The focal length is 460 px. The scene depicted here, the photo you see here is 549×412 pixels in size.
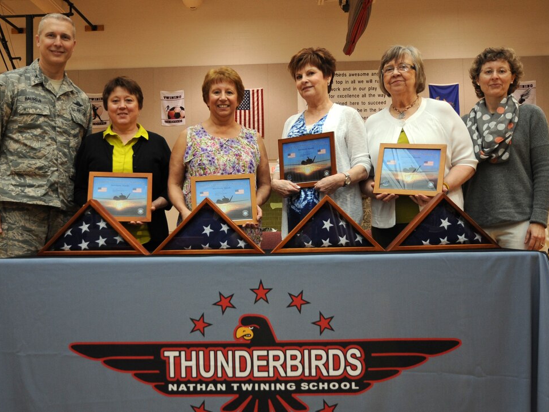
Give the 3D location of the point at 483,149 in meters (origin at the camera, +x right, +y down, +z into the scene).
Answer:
(1.02, -0.28, 2.28)

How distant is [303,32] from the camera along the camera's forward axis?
950 centimetres

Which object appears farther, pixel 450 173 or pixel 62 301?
pixel 450 173

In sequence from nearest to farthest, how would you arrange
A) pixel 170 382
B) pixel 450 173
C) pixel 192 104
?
pixel 170 382, pixel 450 173, pixel 192 104

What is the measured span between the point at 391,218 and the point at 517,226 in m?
0.64

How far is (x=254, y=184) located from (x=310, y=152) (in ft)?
1.15

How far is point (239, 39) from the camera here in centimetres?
948

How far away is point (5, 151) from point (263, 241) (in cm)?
200

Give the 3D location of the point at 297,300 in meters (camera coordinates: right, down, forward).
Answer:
(0.08, 0.32, 1.55)

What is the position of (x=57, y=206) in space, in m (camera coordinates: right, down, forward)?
(-1.03, 0.00, 2.18)

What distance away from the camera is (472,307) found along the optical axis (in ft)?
5.10

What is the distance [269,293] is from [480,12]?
9.84 metres

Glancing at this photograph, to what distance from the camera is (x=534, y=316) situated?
61.8 inches

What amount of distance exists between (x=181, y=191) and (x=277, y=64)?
7.67 m

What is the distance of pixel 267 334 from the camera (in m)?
1.54

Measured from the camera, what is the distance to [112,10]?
9.54 metres

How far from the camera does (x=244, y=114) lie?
9.28 meters

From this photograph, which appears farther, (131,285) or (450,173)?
(450,173)

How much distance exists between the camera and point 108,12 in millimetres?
9544

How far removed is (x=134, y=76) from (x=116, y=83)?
7.83m

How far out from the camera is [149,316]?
1.54m

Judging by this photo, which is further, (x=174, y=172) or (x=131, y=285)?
(x=174, y=172)

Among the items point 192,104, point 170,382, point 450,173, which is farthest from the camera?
point 192,104
